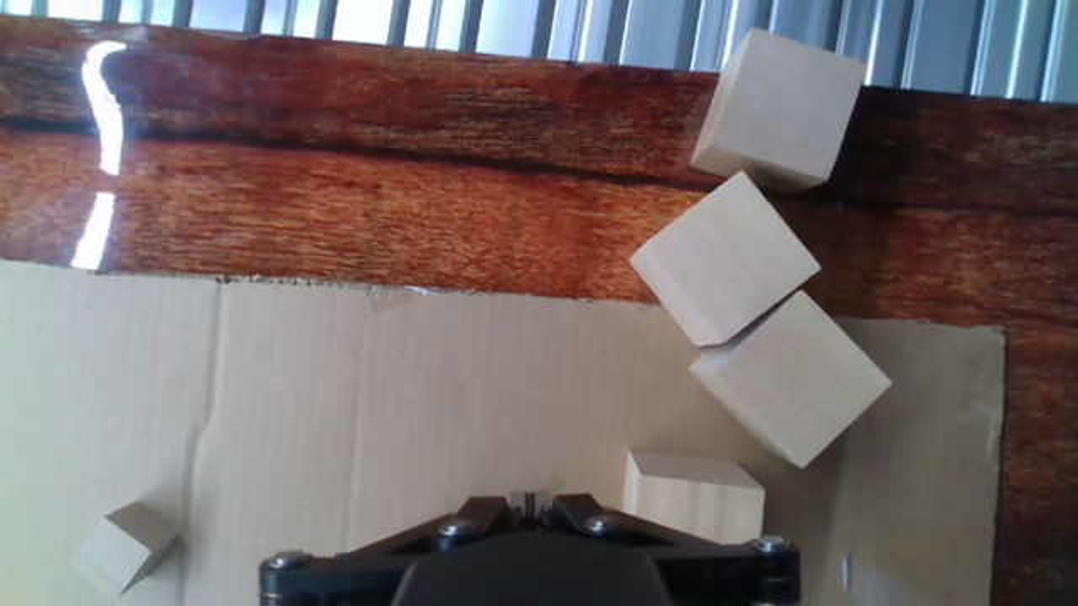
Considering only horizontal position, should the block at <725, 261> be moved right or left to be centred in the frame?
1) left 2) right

1

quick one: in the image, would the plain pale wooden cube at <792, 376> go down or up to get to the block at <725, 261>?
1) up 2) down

1

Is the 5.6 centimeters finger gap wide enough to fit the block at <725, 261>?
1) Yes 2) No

2

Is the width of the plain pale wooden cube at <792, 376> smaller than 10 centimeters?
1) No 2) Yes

2

